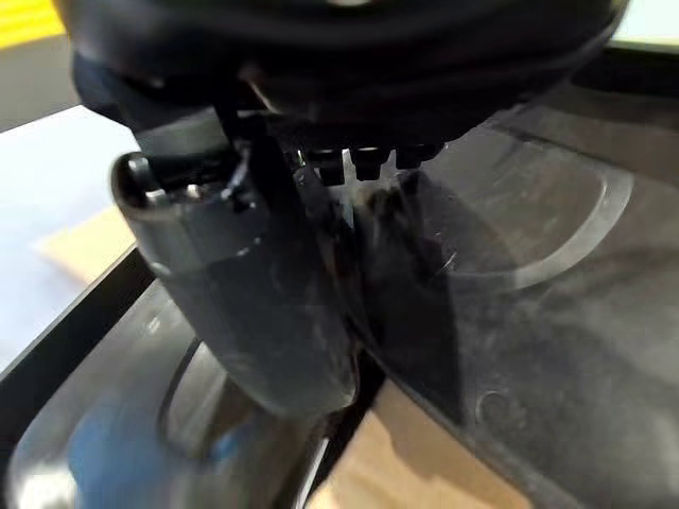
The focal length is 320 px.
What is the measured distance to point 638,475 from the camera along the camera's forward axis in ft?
0.266

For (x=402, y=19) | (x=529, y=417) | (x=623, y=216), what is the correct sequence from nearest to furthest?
(x=402, y=19) < (x=529, y=417) < (x=623, y=216)

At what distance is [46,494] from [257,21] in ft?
0.531

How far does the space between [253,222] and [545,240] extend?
0.122 m

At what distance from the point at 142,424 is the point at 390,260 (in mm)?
114

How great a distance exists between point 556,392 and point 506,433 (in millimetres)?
20

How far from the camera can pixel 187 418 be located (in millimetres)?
116

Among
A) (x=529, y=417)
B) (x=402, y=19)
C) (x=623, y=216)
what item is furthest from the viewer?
(x=623, y=216)

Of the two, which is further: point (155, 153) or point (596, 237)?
point (596, 237)

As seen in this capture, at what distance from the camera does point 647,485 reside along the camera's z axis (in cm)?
8.0

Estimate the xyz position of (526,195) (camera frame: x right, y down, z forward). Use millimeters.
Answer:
(83, -30, 142)

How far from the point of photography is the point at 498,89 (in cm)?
5.0

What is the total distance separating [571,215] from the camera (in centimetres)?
13.3

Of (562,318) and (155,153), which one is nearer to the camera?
(155,153)

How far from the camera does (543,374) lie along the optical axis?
0.100 meters

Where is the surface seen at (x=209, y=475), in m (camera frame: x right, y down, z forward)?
(-0.042, 0.069, 0.104)

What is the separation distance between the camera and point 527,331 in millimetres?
109

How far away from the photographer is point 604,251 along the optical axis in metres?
0.121

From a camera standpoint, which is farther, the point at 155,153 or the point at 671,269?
the point at 671,269

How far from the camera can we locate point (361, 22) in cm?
4.2

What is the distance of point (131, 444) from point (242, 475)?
4.6cm

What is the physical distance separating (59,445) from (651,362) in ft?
0.674

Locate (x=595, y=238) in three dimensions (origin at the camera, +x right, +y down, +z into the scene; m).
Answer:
(0.101, -0.010, 0.126)
